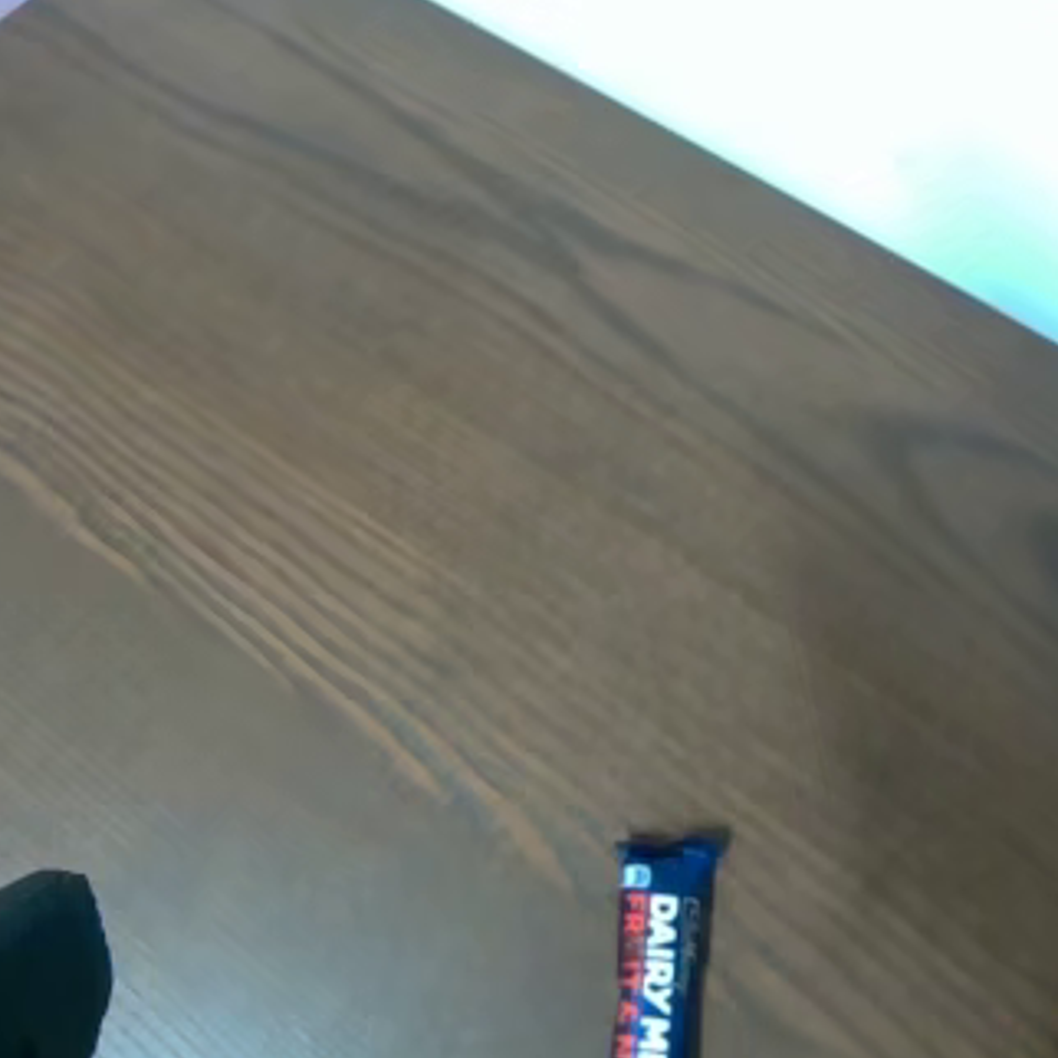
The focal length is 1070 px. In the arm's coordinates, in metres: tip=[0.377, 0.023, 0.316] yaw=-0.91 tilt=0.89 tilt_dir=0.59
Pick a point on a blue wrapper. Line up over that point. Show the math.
Blue wrapper: pixel (668, 865)
Going straight down, the gripper lands at: (508, 1016)
Offset right in the image ≈ 0.058 m
Offset up in the image ≈ 0.051 m
Image right, in the arm's axes = (cos(yaw), sin(yaw)) = (cos(-0.91), sin(-0.91)) = (0.614, -0.790)
Image up, in the arm's axes = (-sin(yaw), cos(yaw)) = (0.790, 0.614)
Move = offset right · image right + offset up · image up = 0.058 · (0.614, -0.790) + 0.051 · (0.790, 0.614) = (0.076, -0.015) m
Target = tip + move = (0.377, 0.023) + (0.076, -0.015) = (0.453, 0.008) m
Length of the move = √(0.076² + (-0.015)²) = 0.077 m
Lined up to begin with (within 0.02 m)? 0.077 ≥ 0.02, so no
